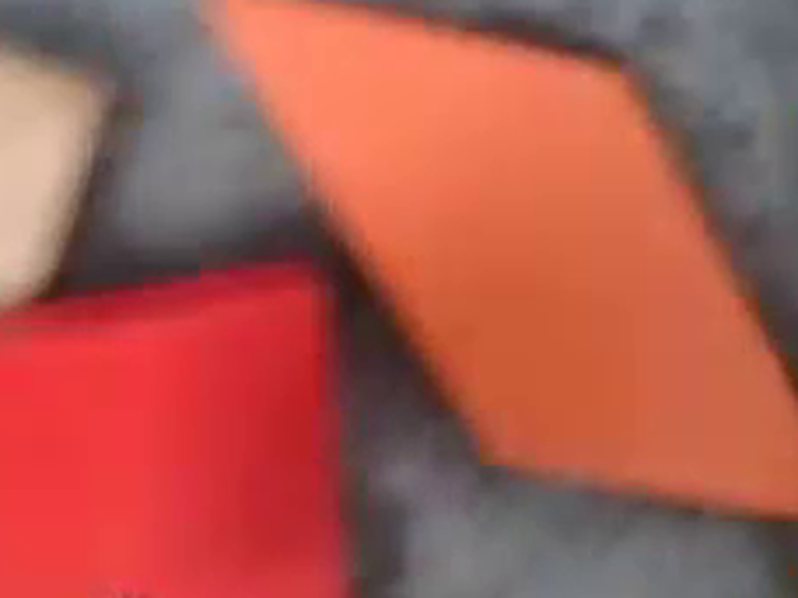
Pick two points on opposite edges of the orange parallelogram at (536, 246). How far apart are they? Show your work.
Actual size ≈ 2.8 cm
Opposite edges: (405, 326), (681, 160)
Apparent size = √((681 - 405)² + (326 - 160)²) = 322 px
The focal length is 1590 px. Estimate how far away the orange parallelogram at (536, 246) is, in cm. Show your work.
Depth = focal length × actual size / apparent size = 1590 × 2.8 / 322 = 13.8 cm
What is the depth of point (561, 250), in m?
0.142
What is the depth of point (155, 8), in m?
0.144
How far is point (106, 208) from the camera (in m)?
0.149
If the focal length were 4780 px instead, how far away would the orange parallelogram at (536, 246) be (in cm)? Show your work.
Depth = focal length × actual size / apparent size = 4780 × 2.8 / 322 = 41.6 cm
